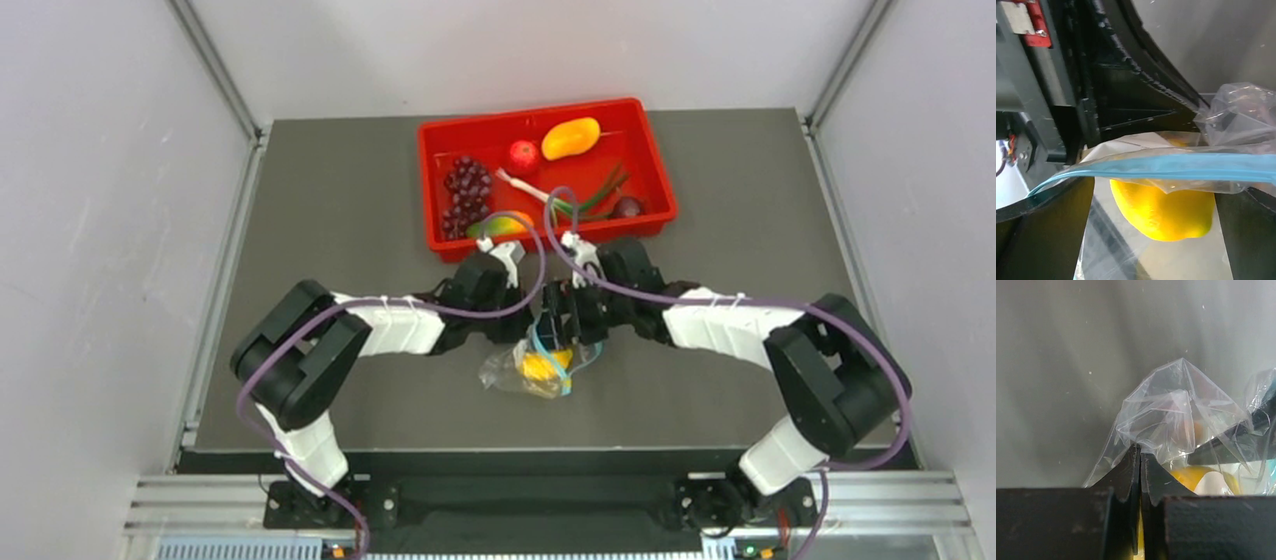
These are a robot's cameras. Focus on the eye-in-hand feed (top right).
Question: Sideways move to line up with the lemon at pixel <1161, 213>, please.
Answer: Right by 6 millimeters

